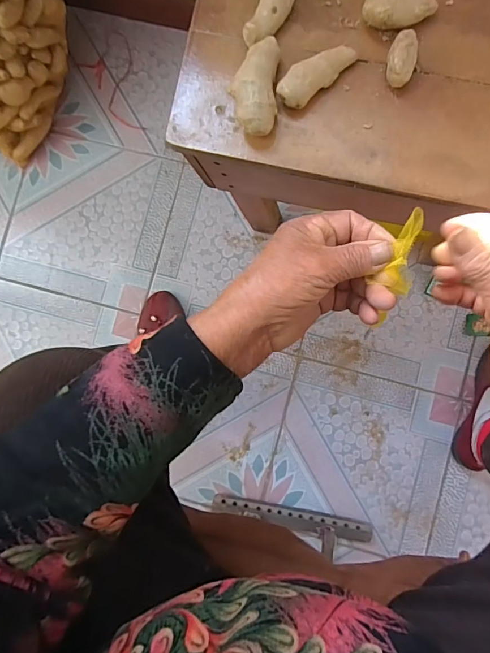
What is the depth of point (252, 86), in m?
0.36
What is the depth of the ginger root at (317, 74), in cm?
37.3
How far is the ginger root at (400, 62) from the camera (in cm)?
37.2
